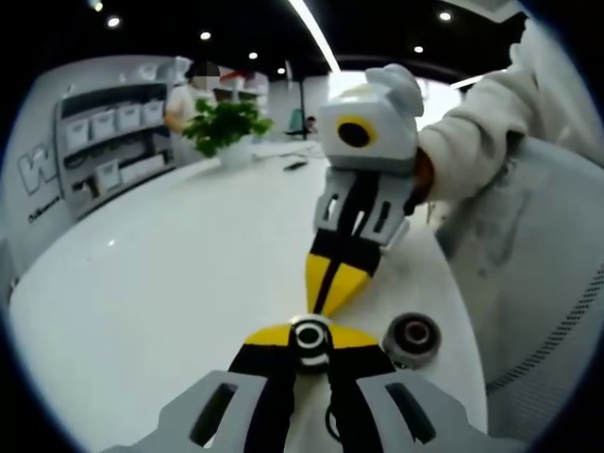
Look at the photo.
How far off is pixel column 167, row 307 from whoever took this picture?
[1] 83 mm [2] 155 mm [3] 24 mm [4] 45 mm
[2]
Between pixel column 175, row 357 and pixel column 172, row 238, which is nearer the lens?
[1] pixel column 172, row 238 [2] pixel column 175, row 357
[2]
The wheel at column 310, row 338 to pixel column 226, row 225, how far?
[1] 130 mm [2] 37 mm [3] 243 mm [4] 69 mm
[3]
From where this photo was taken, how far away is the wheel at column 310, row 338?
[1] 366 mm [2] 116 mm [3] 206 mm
[2]
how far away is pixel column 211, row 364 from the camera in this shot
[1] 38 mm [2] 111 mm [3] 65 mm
[2]
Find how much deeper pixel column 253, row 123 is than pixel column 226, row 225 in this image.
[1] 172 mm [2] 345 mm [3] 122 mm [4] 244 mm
[2]
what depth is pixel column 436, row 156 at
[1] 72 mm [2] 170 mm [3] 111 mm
[2]
